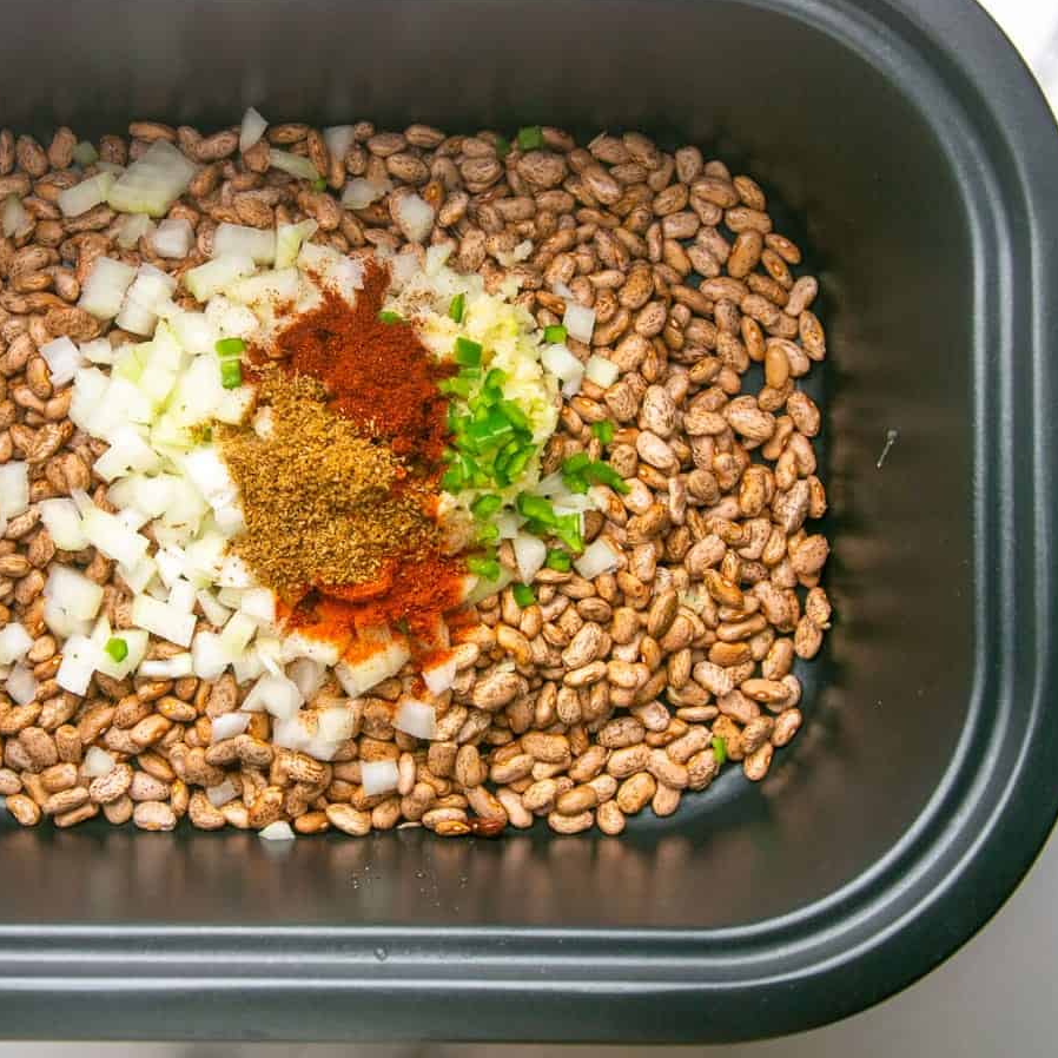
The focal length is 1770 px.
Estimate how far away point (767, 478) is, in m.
0.513
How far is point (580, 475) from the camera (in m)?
0.502
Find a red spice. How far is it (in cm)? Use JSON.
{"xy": [371, 370], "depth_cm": 48.4}
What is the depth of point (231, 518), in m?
0.489
